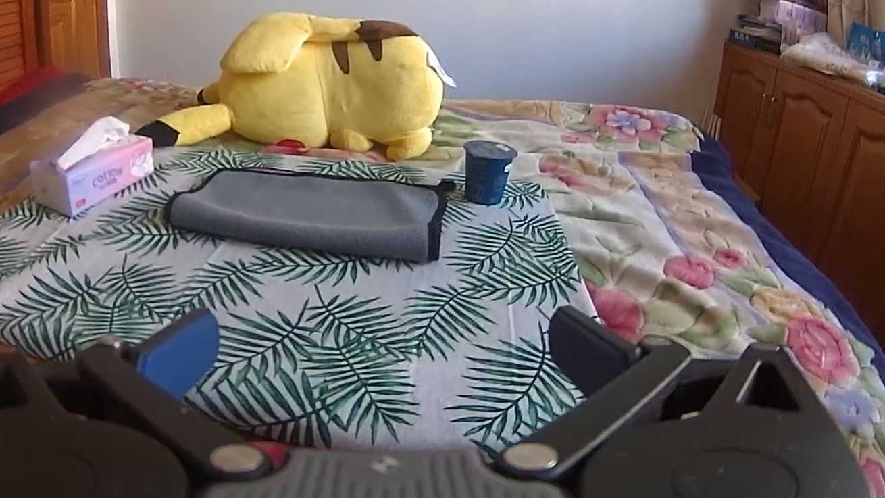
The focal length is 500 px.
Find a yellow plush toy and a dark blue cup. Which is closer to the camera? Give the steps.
Yellow plush toy: pixel (314, 81), depth ≈ 78.1 cm
Dark blue cup: pixel (490, 161), depth ≈ 57.9 cm
Comparison: 57.9 < 78.1
Closer: dark blue cup
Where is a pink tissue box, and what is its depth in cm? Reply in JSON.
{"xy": [70, 191], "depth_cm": 48.7}
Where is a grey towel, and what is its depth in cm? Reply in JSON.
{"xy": [333, 215], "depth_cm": 52.4}
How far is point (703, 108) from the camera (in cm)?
163.3
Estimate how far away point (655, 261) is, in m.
0.534
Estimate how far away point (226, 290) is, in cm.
41.1
